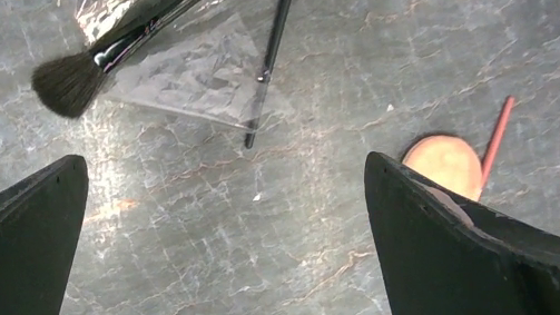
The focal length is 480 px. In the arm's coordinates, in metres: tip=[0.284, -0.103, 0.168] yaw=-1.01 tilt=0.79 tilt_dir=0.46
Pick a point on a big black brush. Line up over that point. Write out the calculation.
Big black brush: at (163, 15)
Where the gripper would land: (200, 109)
Gap right in the image ~ -0.022 m
Gap up in the image ~ 0.059 m
Image right, in the arm's axes = (cos(yaw), sin(yaw)) = (cos(-1.01), sin(-1.01)) = (0.532, -0.847)
Image up, in the arm's axes = (-sin(yaw), cos(yaw)) = (0.847, 0.532)
Move = gap right * image right + gap up * image up = -0.022 * (0.532, -0.847) + 0.059 * (0.847, 0.532) = (0.038, 0.050) m
Target = tip + move = (0.284, -0.103) + (0.038, 0.050) = (0.322, -0.053) m
Length of the move = sqrt(0.038**2 + 0.050**2) = 0.063 m
Lined up before moving (within 0.02 m)? 0.063 >= 0.02, so no
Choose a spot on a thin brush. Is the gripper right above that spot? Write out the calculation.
Thin brush: at (280, 15)
Where the gripper would land: (200, 109)
Gap right in the image ~ 0.050 m
Gap up in the image ~ 0.059 m
Image right, in the arm's axes = (cos(yaw), sin(yaw)) = (cos(-1.01), sin(-1.01)) = (0.532, -0.847)
Image up, in the arm's axes = (-sin(yaw), cos(yaw)) = (0.847, 0.532)
Move = gap right * image right + gap up * image up = 0.050 * (0.532, -0.847) + 0.059 * (0.847, 0.532) = (0.077, -0.011) m
Target = tip + move = (0.284, -0.103) + (0.077, -0.011) = (0.361, -0.114) m
Length of the move = sqrt(0.077**2 + (-0.011)**2) = 0.078 m
Lined up (within 0.02 m)? 0.078 >= 0.02, so no
